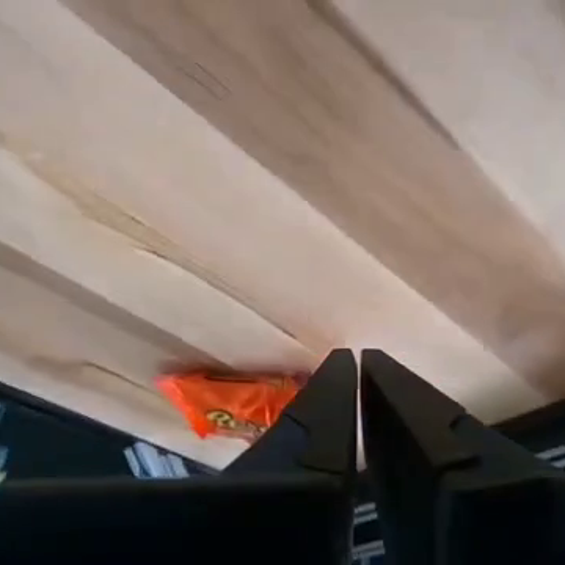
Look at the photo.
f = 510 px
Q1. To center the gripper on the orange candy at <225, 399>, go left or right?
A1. left

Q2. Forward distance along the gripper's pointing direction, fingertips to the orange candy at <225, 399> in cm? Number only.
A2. 9.2

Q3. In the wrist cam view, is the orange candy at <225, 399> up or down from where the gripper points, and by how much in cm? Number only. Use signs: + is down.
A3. 6.7

